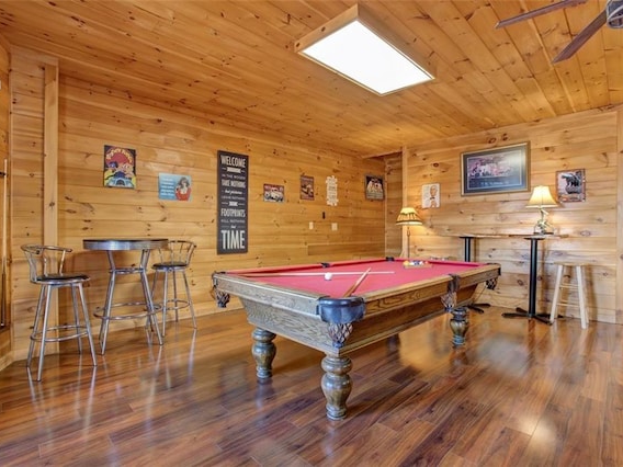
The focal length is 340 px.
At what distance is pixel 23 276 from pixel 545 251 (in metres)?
5.39

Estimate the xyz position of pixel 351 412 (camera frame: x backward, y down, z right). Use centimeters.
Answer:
(-189, 99, 22)

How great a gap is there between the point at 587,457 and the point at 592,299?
310 cm

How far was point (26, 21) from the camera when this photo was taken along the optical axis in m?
2.25

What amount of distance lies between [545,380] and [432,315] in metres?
0.81

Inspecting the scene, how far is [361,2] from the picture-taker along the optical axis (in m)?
2.03

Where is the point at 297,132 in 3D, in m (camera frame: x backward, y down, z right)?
(-4.69, -1.40, -0.19)

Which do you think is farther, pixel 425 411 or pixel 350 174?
pixel 350 174

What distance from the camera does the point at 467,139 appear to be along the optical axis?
15.8 ft

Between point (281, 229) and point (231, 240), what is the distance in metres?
0.83

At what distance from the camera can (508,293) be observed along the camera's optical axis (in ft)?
14.8

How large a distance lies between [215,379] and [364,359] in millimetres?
1132

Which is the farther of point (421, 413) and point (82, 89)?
point (82, 89)

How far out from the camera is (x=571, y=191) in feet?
13.2

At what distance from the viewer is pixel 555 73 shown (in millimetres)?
2996

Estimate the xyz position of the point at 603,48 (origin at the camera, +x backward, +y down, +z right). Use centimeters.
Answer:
(-259, -139, 220)

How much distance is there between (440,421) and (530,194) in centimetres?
358

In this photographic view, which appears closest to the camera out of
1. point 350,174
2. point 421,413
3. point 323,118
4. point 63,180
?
point 421,413

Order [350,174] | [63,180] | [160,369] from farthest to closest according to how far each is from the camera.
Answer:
[350,174] → [63,180] → [160,369]

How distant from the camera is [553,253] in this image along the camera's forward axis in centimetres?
416

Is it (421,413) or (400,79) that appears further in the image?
(400,79)

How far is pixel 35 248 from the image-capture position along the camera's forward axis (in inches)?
94.7

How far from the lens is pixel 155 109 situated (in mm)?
3653
